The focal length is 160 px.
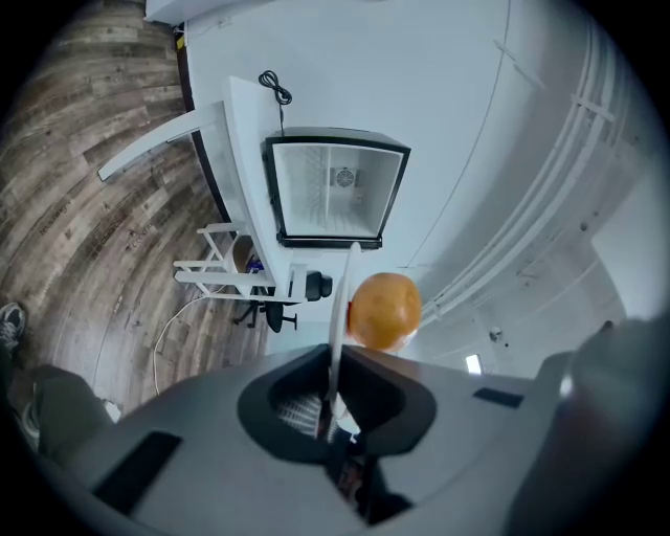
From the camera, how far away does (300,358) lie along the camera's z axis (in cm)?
8.1

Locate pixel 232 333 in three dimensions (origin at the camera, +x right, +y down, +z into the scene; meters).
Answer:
(-1.094, 0.687, 1.445)

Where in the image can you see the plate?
(340, 298)

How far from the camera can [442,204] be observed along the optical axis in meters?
1.307

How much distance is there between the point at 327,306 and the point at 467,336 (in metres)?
2.402

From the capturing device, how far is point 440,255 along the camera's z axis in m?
1.929

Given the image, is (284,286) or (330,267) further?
(330,267)

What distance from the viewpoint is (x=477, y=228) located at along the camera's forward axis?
1.532 meters

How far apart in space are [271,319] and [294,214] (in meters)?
1.294

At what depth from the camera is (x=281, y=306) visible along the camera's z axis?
188.3 centimetres

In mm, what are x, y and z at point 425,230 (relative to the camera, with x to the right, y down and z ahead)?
(986, -421, 1576)

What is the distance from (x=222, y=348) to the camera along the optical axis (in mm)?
1222

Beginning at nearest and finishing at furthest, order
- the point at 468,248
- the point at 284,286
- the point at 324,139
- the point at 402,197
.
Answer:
the point at 324,139 < the point at 284,286 < the point at 402,197 < the point at 468,248

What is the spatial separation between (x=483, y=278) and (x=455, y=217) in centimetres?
80.3

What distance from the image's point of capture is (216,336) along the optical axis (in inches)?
45.20

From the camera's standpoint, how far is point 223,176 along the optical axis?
3.109 ft

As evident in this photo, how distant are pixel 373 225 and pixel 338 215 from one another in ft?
0.617

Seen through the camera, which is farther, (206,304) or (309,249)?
(206,304)

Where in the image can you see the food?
(385,310)
